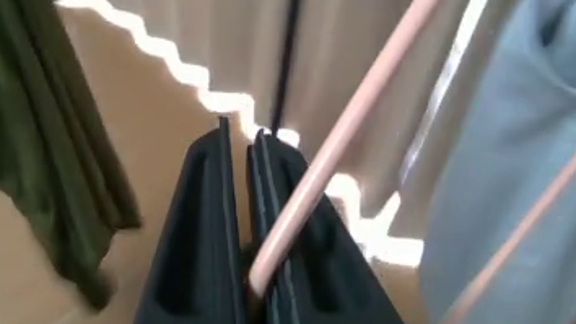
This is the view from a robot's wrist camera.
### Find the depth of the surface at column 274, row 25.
The camera is 101.5 cm from the surface at column 274, row 25.

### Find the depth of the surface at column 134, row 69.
The camera is 135.9 cm from the surface at column 134, row 69.

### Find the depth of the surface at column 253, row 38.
The camera is 105.9 cm from the surface at column 253, row 38.

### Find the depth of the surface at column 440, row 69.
The camera is 82.8 cm from the surface at column 440, row 69.

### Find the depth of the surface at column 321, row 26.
The camera is 91.3 cm from the surface at column 321, row 26.

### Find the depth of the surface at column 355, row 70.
The camera is 92.2 cm from the surface at column 355, row 70.

